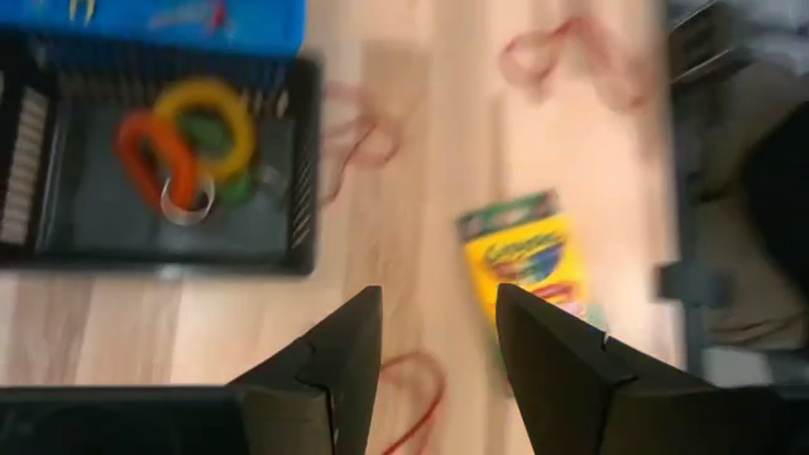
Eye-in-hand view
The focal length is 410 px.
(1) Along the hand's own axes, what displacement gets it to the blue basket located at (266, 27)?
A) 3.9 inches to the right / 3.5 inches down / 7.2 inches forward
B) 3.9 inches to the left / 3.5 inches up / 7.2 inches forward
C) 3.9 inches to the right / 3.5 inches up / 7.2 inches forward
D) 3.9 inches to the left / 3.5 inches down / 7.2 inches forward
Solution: B
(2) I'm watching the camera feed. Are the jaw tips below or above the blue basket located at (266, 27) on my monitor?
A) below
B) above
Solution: A
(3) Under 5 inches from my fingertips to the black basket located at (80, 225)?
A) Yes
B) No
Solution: B
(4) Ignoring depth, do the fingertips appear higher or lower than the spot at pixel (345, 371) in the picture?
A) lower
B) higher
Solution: B
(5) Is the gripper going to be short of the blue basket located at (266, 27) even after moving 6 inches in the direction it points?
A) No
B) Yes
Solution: B
